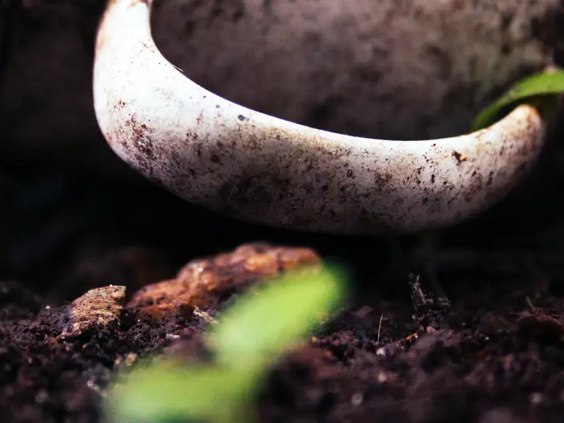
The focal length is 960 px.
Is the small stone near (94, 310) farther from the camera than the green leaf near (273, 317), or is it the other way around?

The small stone.

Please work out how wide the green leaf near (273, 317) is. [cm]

0.9 cm.

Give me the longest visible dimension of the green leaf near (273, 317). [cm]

2.1 cm.

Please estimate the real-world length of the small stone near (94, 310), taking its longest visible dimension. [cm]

1.4 cm.

